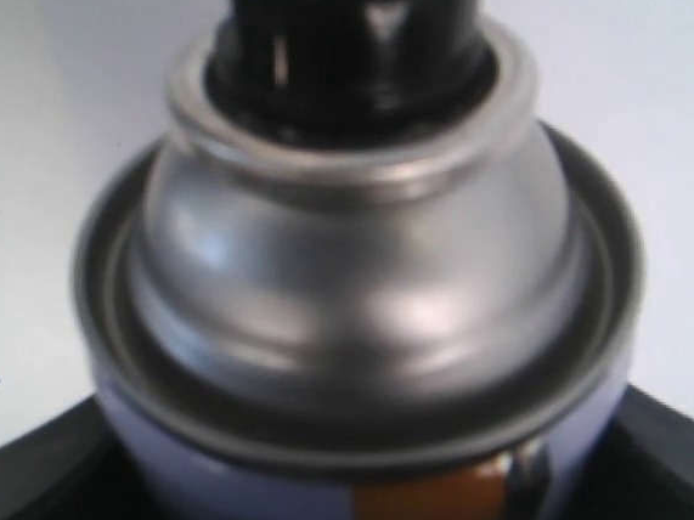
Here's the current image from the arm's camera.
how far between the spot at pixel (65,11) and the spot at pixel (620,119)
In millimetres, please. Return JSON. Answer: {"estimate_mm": 165}
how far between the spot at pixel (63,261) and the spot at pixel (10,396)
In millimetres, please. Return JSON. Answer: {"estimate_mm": 56}
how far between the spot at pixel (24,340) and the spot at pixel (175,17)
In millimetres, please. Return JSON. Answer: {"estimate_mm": 118}
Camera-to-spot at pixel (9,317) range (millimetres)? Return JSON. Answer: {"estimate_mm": 200}
